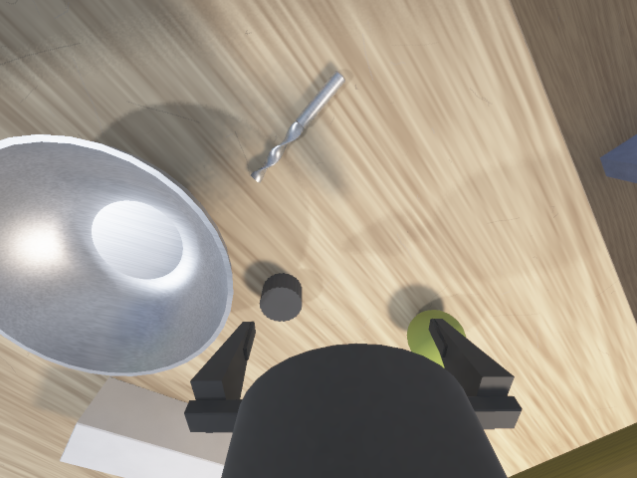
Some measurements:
The 3D distance between the ball at (422, 335) and the spot at pixel (606, 19) comes to 1.33 m.
From the lens, the block at (142, 437) is about 0.23 m away.
The camera is separated from the cap at (281, 297) by 0.21 m.
